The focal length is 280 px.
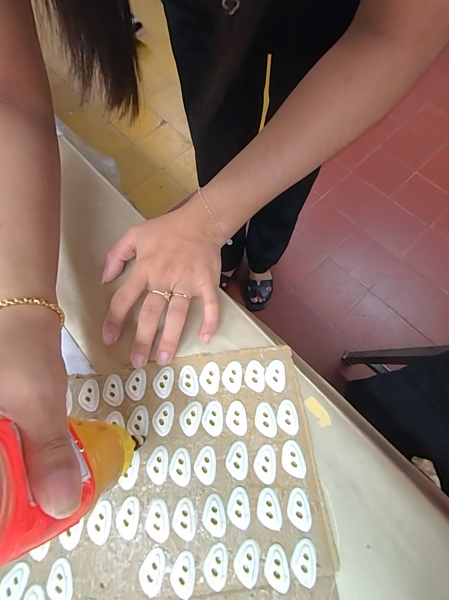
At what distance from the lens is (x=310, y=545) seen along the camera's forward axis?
0.202 m

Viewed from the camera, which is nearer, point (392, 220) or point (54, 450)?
point (54, 450)

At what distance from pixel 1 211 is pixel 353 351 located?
3.244 feet

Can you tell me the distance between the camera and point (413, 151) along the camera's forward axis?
4.146ft

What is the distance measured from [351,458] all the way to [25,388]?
0.235m

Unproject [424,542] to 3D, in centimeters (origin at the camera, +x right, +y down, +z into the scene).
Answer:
(14.7, 17.8, 20.4)

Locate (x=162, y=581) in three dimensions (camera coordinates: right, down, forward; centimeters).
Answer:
(-4.4, 19.9, 19.6)

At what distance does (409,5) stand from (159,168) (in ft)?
4.017

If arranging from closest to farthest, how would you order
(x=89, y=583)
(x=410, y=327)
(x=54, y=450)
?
1. (x=54, y=450)
2. (x=89, y=583)
3. (x=410, y=327)

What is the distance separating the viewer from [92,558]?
201mm

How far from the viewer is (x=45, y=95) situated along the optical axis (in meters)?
0.254

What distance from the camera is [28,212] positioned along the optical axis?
0.209 m

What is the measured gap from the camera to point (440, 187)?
3.853 ft

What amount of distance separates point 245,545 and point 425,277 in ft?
3.868

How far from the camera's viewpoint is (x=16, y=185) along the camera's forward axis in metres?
0.210

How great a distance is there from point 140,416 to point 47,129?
271mm

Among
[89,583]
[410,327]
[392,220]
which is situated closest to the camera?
[89,583]

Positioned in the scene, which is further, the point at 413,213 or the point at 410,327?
the point at 413,213

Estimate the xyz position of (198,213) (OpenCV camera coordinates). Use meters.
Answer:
(-0.025, -0.084, 0.272)

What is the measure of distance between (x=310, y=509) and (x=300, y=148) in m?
0.290

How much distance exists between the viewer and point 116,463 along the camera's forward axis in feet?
0.551

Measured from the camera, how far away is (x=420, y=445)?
1.125 feet

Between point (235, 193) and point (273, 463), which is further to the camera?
point (235, 193)
